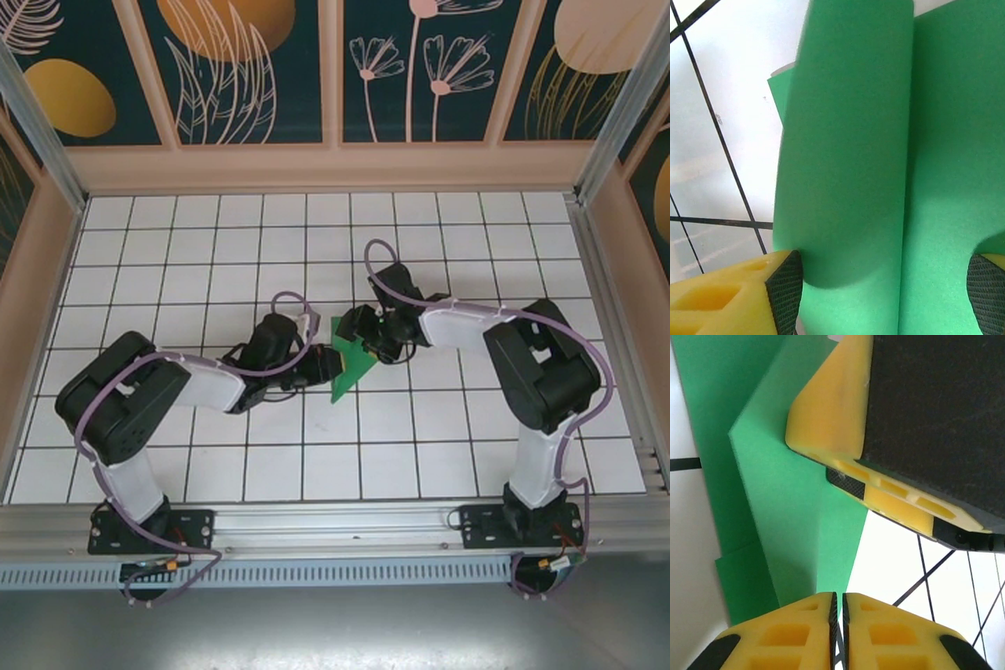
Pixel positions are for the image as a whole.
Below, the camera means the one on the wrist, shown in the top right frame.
**Say how the jaws should travel, in their own frame, to arrive at the paper @ (986, 154). Report lengths in m. Positive means right and down and forward.**
[+0.023, -0.037, +0.000]

